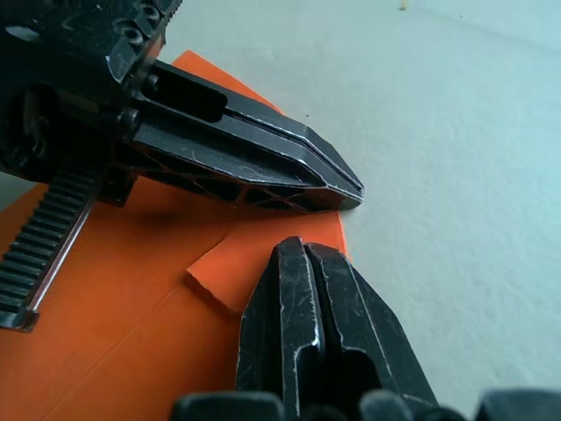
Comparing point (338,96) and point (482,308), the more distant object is point (338,96).
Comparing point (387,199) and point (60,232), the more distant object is point (387,199).
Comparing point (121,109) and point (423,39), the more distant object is point (423,39).
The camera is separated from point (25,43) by seven centimetres.
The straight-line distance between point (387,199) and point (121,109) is eight centimetres.
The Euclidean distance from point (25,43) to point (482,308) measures twelve centimetres.
